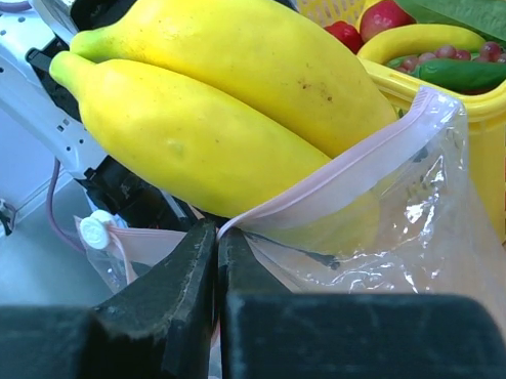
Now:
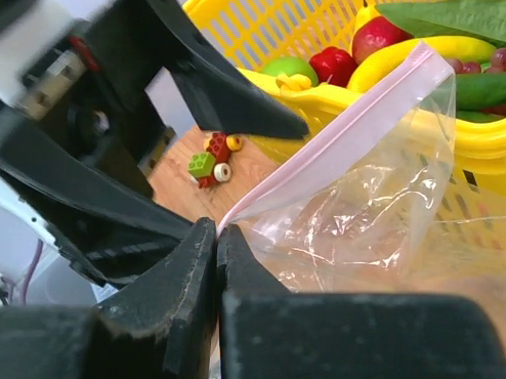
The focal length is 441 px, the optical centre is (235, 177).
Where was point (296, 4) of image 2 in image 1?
out of view
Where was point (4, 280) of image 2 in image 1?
[6, 205]
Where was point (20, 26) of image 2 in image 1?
out of view
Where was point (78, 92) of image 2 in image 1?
hidden
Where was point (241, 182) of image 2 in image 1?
hidden
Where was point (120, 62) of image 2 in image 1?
hidden
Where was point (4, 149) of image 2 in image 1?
moved
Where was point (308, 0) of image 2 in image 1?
out of view
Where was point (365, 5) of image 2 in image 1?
out of view
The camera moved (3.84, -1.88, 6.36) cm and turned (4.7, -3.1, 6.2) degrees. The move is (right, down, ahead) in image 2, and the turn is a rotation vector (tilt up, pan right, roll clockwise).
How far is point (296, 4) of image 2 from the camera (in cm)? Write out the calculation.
Same point in image 1: out of view, so can't triangulate
Estimated depth ≈ 57.9 cm
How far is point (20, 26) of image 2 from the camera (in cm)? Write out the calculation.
Same point in image 1: out of view, so can't triangulate
Estimated depth ≈ 19.9 cm
